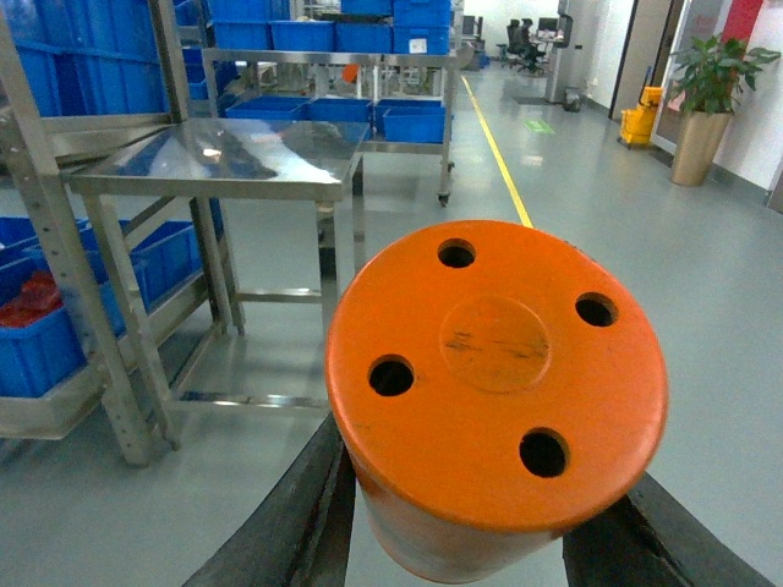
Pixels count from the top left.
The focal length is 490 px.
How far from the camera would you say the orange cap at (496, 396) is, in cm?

6.3

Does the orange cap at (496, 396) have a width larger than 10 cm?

no

